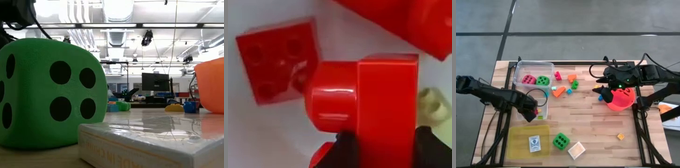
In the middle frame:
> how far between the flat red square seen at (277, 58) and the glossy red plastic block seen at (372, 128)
About 0.056 m
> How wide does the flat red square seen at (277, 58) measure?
About 0.032 m
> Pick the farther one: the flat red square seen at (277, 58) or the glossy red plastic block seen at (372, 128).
The flat red square
